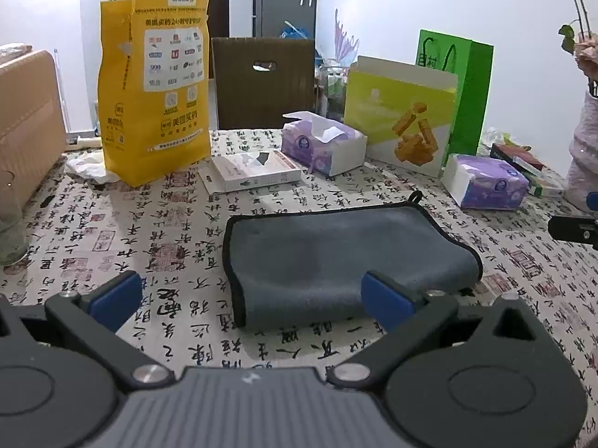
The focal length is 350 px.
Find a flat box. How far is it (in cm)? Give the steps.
Location: (250, 169)
Edges: (200, 176), (299, 165)
Size in pixels = sqrt((299 - 200)^2 + (176 - 165)^2) = 100 px
Physical size: about 16.8 cm
Depth = focal length * physical size / size in pixels = 350 * 16.8 / 100 = 58.8 cm
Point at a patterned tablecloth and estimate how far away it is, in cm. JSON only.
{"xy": [143, 232], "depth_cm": 44.8}
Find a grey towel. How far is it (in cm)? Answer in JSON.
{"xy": [341, 255], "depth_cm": 39.0}
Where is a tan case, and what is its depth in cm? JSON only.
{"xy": [1, 126], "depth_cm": 39.9}
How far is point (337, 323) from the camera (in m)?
0.32
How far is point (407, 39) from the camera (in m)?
1.43
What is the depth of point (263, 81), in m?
1.28
